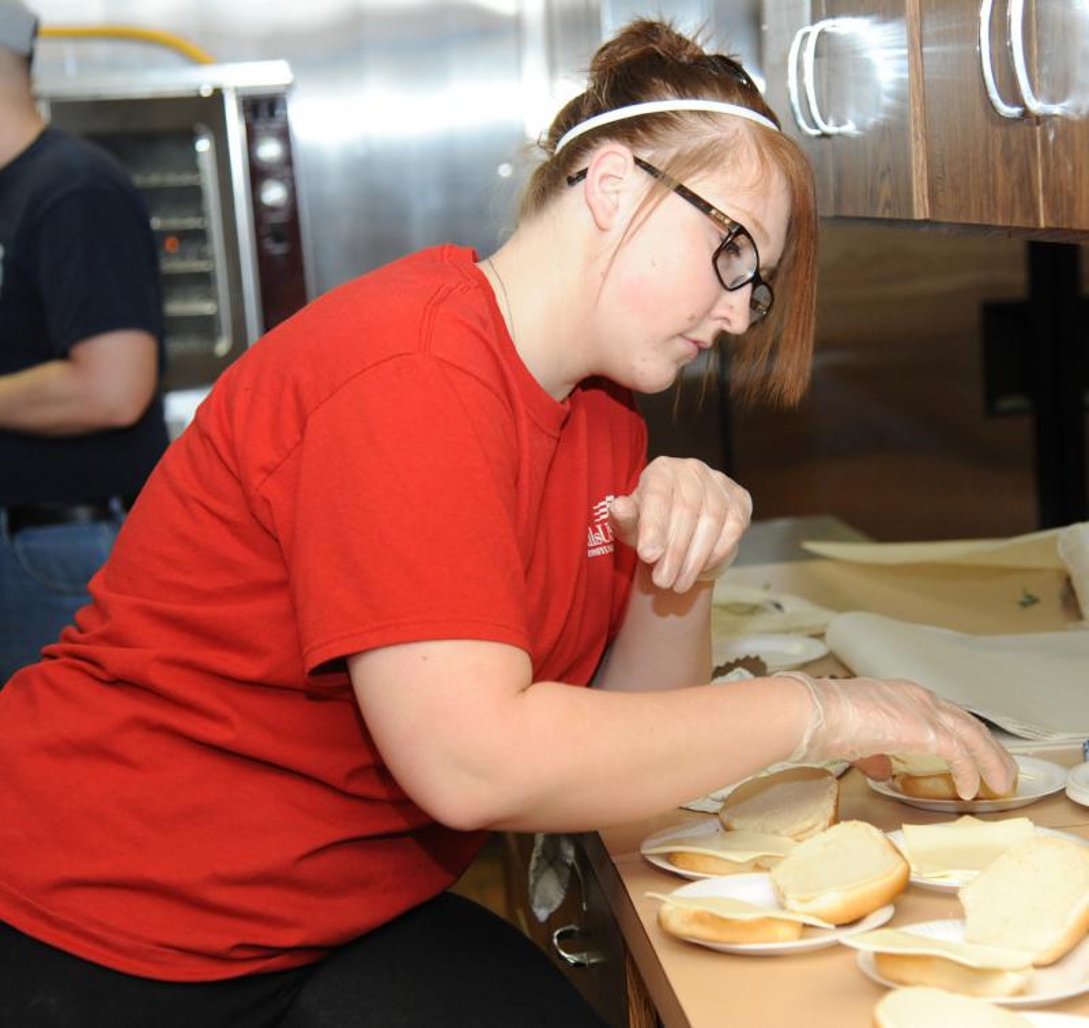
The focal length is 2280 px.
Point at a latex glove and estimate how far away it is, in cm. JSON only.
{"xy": [899, 729], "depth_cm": 162.5}
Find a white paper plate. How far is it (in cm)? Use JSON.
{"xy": [769, 899], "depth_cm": 158.1}
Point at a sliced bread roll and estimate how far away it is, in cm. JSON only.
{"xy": [728, 919], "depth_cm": 150.8}
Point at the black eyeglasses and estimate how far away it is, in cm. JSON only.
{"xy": [726, 252], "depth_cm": 169.9}
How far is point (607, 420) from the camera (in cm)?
194.3
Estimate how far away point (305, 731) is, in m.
1.705
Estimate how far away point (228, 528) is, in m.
1.682
